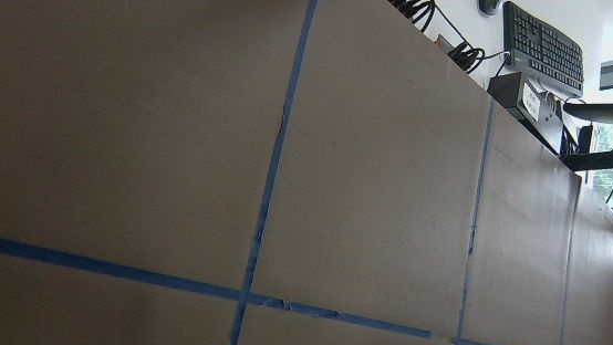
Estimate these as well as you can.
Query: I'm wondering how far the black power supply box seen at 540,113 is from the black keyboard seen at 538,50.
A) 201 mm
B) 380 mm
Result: A
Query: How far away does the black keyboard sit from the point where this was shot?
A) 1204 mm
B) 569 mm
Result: A
